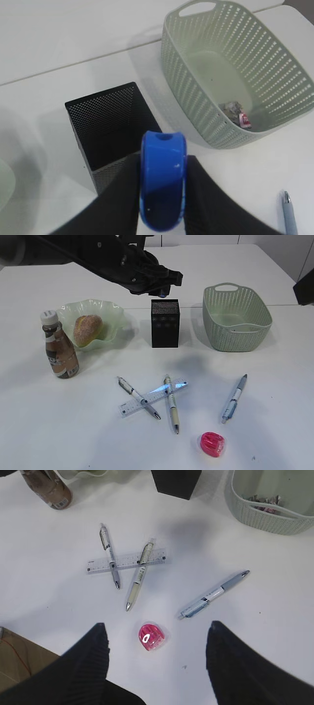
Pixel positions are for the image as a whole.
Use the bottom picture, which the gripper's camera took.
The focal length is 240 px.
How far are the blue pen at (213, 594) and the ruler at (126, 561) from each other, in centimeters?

18 centimeters

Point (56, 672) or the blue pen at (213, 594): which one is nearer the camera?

point (56, 672)

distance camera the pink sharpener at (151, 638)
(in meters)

0.40 meters

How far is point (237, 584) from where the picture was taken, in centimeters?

42 centimeters

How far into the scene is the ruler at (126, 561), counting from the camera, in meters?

0.47 meters

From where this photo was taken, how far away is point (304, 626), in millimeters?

380 millimeters

